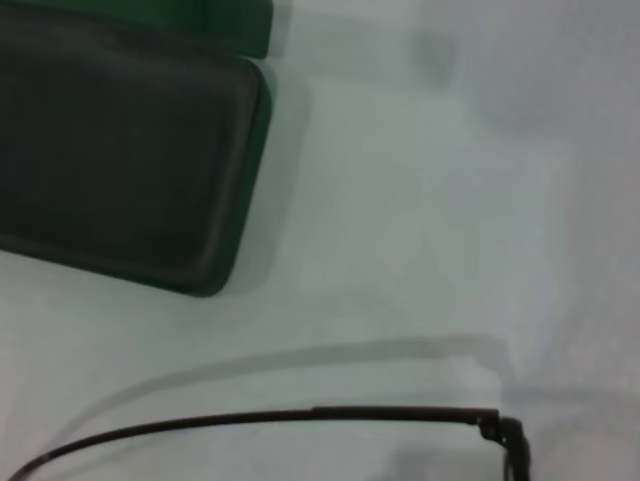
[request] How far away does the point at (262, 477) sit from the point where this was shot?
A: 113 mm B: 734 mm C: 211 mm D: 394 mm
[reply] C
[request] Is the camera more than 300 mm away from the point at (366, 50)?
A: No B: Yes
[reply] A
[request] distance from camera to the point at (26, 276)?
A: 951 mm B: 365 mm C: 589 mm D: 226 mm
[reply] D
